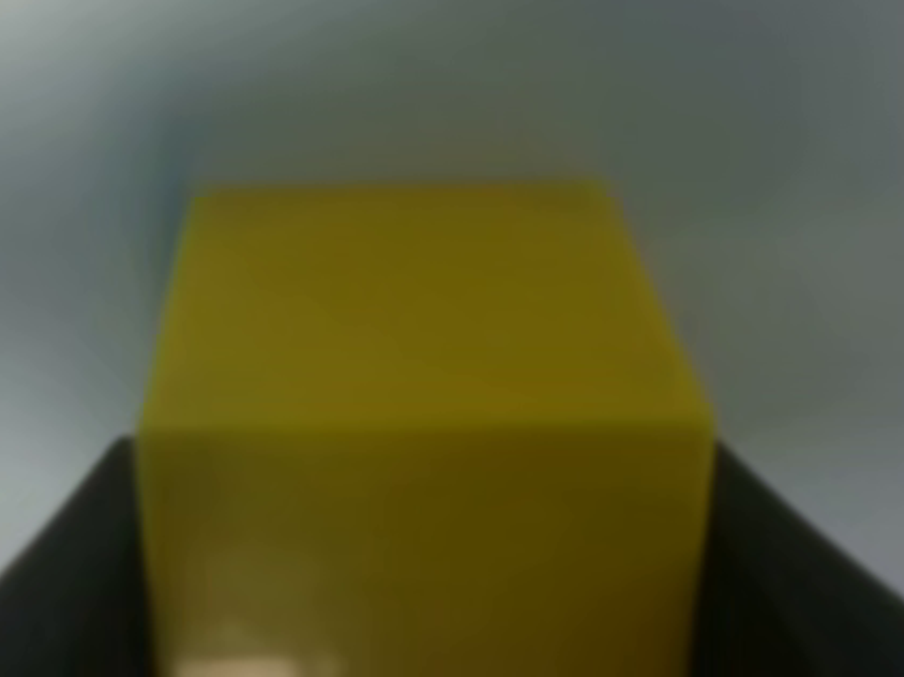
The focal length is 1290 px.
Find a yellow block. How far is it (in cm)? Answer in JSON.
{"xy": [427, 440], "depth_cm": 9.0}
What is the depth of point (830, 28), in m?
0.115
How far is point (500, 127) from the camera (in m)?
0.119
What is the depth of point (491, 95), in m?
0.118
